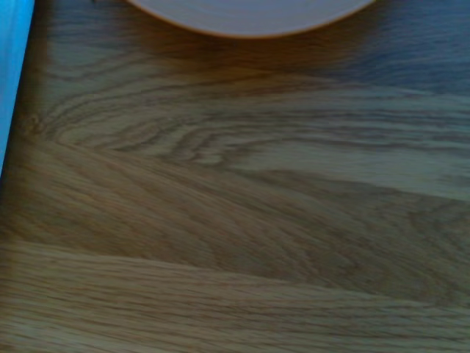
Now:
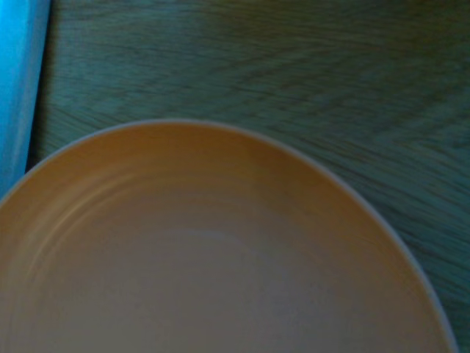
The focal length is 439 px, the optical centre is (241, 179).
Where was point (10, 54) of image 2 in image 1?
out of view
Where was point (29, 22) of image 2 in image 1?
out of view
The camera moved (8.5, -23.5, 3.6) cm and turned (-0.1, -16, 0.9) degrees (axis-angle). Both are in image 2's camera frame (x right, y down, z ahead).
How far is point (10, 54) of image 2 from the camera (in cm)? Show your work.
In image 1: out of view, so can't triangulate
Estimated depth: about 19.2 cm
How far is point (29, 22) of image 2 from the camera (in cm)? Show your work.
In image 1: out of view, so can't triangulate
Estimated depth: about 19.1 cm
